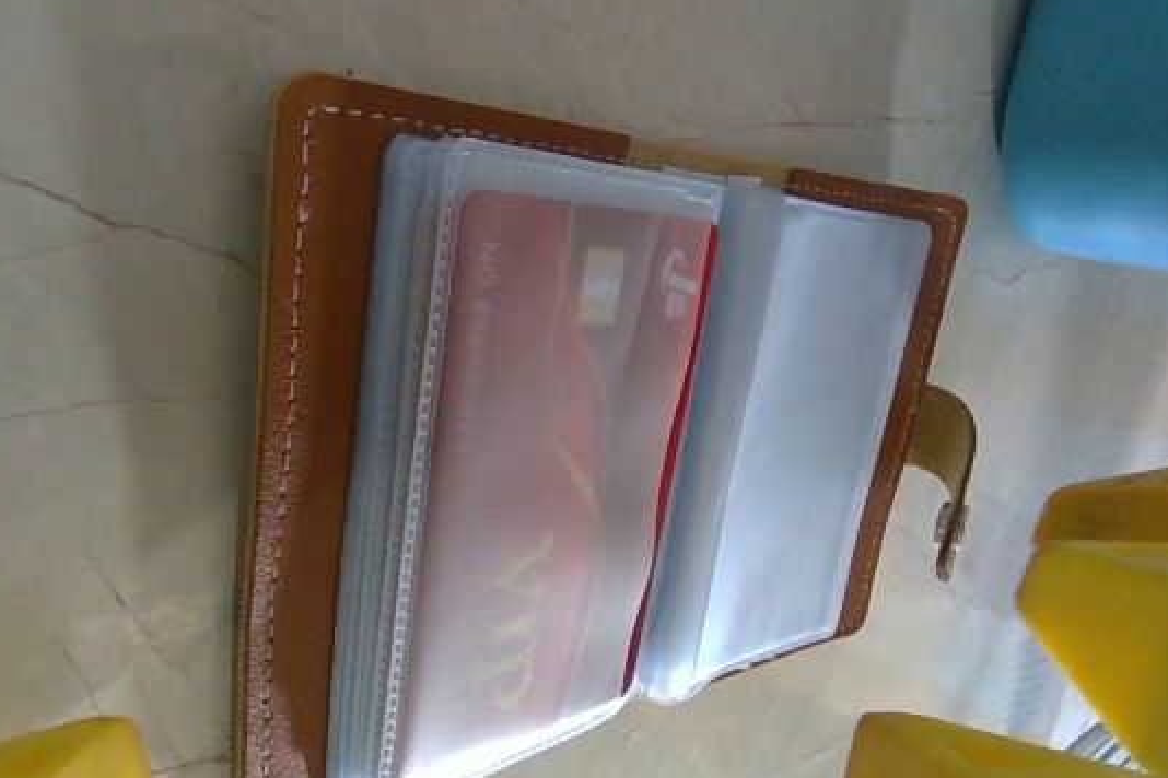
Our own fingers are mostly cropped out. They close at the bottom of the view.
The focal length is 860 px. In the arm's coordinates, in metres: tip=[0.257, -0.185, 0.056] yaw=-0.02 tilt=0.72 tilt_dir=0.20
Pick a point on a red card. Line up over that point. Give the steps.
Red card: at (545, 479)
Spot straight below the gripper: (347, 651)
Error right in the image ≈ 0.032 m
Error up in the image ≈ 0.019 m
Image right, in the arm's axes = (cos(yaw), sin(yaw)) = (cos(-0.02), sin(-0.02)) = (1.000, -0.020)
Image up, in the arm's axes = (-sin(yaw), cos(yaw)) = (0.020, 1.000)
Move = error right × image right + error up × image up = 0.032 × (1.000, -0.020) + 0.019 × (0.020, 1.000) = (0.032, 0.018) m
Goal = tip + move = (0.257, -0.185) + (0.032, 0.018) = (0.289, -0.167) m
Distance to move = √(0.032² + 0.018²) = 0.037 m
Lined up already (within 0.02 m)? 0.037 ≥ 0.02, so no
